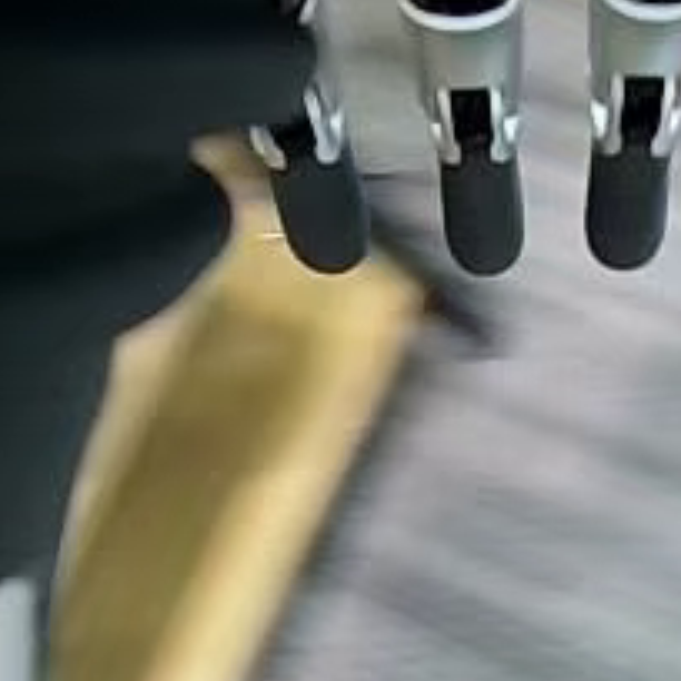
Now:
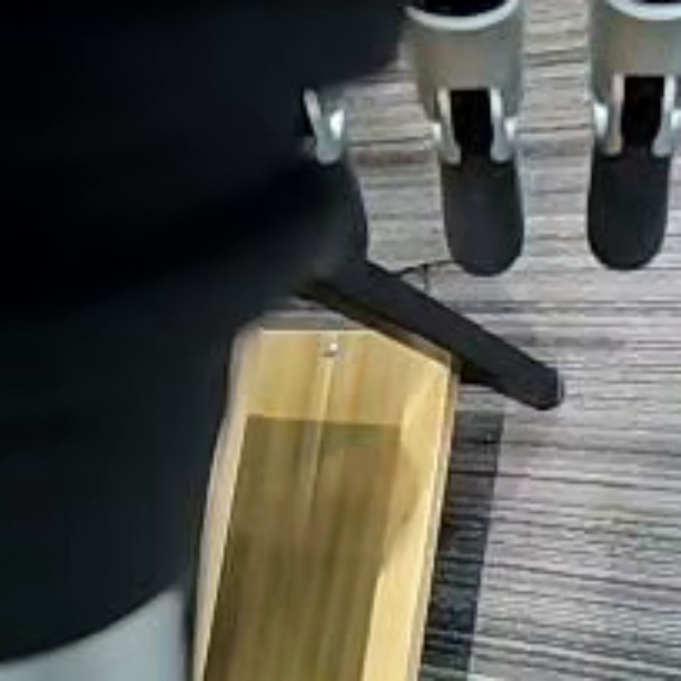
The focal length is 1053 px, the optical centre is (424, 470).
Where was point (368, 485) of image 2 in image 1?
[282, 387]
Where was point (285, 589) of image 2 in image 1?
[169, 457]
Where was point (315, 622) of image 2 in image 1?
[190, 499]
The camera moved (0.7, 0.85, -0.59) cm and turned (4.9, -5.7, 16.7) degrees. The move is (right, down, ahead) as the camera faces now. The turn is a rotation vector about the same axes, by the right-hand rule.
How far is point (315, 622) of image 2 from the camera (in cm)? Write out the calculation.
In image 1: (190, 499)
Lens distortion: small
With the camera's turn undone = (190, 499) rotated by (-4.9, 5.7, -16.7) degrees = (326, 638)
Parallax in y = 638 - 622 = 16 px
Pixels from centre = 638 - 470 = 168 px
Depth = (focal length * move down - pixels from centre * move ahead) / parallax = (1053 * 0.85 - 168 * (-0.59)) / 16 = (895.05 - (-99.12)) / 16 = 994.17 / 16 = 62.1 cm
